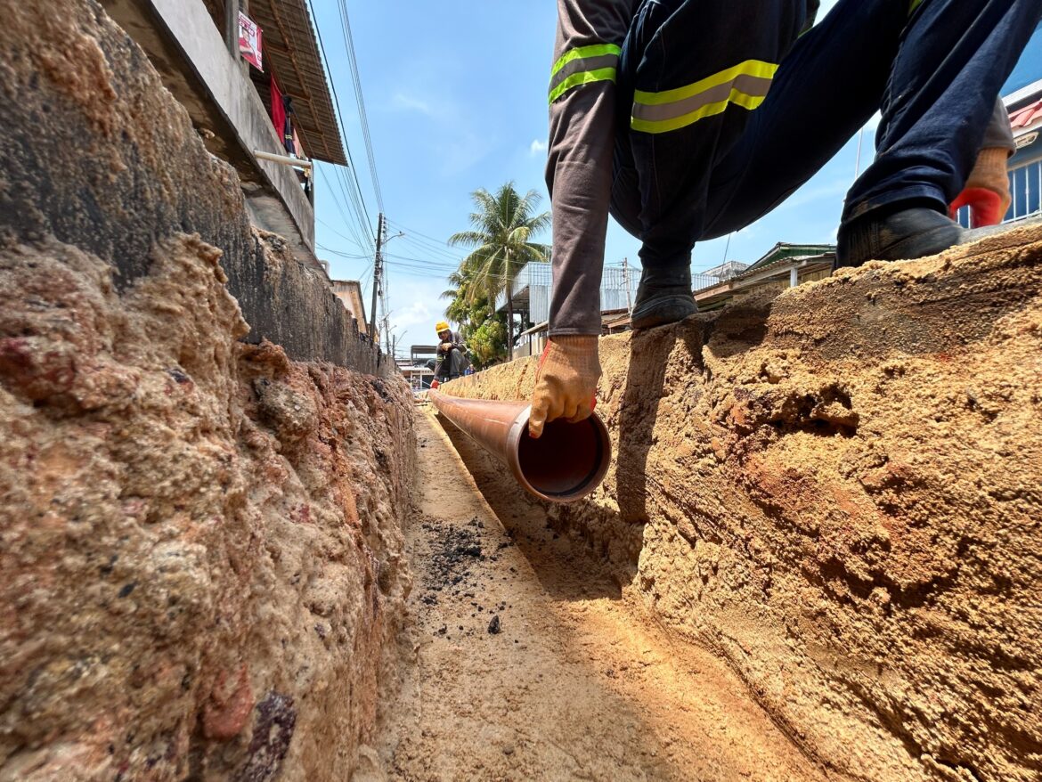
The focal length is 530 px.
[INFO] the point at (1005, 484) z distance from camera (m): 0.690
[INFO] direct distance the black rubber boot at (897, 236)–the point at (1002, 343) (m): 0.287
[INFO] nearer to lens (the point at (1040, 547) / the black rubber boot at (897, 236)): point at (1040, 547)
[INFO] the point at (1002, 343) or the point at (757, 619) in front: point at (1002, 343)
